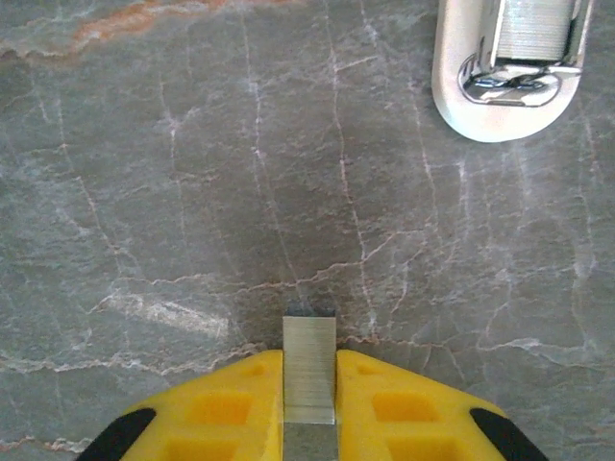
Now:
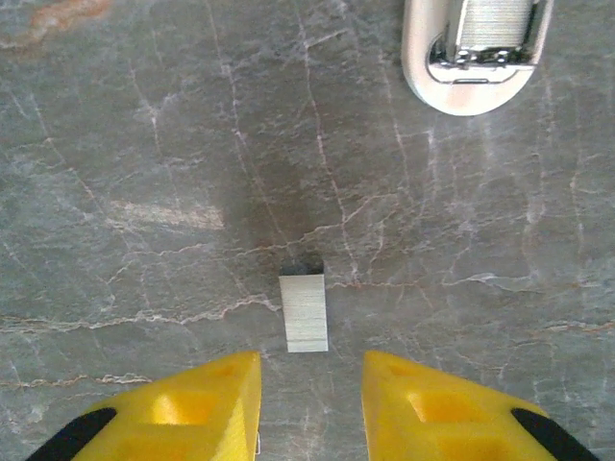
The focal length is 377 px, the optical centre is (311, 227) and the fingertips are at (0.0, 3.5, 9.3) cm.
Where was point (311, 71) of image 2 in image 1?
[339, 94]
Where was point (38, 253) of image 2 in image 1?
[20, 270]
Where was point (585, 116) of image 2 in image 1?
out of view
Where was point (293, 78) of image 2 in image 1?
[320, 99]
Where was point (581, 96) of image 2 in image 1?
out of view
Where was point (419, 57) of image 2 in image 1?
[450, 76]
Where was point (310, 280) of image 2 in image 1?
[320, 324]
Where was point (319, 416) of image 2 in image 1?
out of view
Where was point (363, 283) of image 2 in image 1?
[382, 339]
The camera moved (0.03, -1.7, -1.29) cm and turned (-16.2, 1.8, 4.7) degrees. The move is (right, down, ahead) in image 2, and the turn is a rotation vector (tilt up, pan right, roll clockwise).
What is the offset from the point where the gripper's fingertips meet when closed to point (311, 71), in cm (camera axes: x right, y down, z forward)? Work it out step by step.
In image 1: (339, 94)
Lens distortion: small
Without the rotation = (339, 94) rotated by (16.2, -1.8, -4.7) degrees = (313, -45)
Shift in y = -45 - 71 = -116 px
Pixels from centre = -45 - 227 = -272 px
Depth = (focal length * move down - pixels from centre * move ahead) / shift = (377 * (-1.7) - (-272) * (-1.29)) / (-116) = (-640.9 - 350.88) / (-116) = -991.78 / (-116) = 8.5 cm
Right of the camera = (x - centre x) * depth / focal length = (311 - 311) * 8.5 / 377 = 0.0 cm
Down from the camera = (y - centre y) * depth / focal length = (71 - 227) * 8.5 / 377 = -3.5 cm
Offset = (right, down, depth) - fingertips = (0.0, -3.5, 8.5) - (0.0, 3.5, 9.3) = (0.0, -7.0, -0.8) cm
Between the fingers? no
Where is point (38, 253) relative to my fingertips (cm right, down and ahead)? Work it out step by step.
In image 1: (20, 270)
Lens distortion: small
Without the rotation = (20, 270) rotated by (16.2, -1.8, -4.7) degrees = (1, 187)
Shift in y = 187 - 253 = -66 px
Pixels from centre = 187 - 227 = -40 px
Depth = (focal length * move down - pixels from centre * move ahead) / shift = (377 * (-1.7) - (-40) * (-1.29)) / (-66) = (-640.9 - 51.6) / (-66) = -692.5 / (-66) = 10.5 cm
Right of the camera = (x - centre x) * depth / focal length = (38 - 311) * 10.5 / 377 = -7.6 cm
Down from the camera = (y - centre y) * depth / focal length = (253 - 227) * 10.5 / 377 = 0.7 cm
Offset = (right, down, depth) - fingertips = (-7.6, 0.7, 10.5) - (0.0, 3.5, 9.3) = (-7.6, -2.8, 1.2) cm
Between the fingers? no
